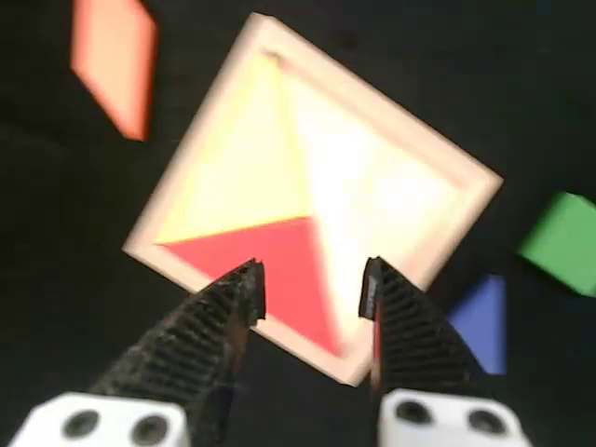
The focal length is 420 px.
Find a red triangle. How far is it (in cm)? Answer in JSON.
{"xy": [279, 261], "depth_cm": 20.2}
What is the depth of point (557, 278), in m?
0.207
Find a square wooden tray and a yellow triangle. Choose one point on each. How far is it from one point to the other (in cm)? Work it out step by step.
Square wooden tray: pixel (468, 193), depth ≈ 19.8 cm
Yellow triangle: pixel (238, 178), depth ≈ 19.4 cm
Gap across the image ≈ 10.7 cm
Depth gap = 19.8 − 19.4 = 0.4 cm
Distance = √(gap across the image² + depth gap²) = √(10.7² + 0.4²) = 10.7 cm
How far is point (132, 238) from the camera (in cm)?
20.0
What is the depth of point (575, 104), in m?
0.194
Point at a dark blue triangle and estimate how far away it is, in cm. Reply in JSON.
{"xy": [483, 321], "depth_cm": 20.6}
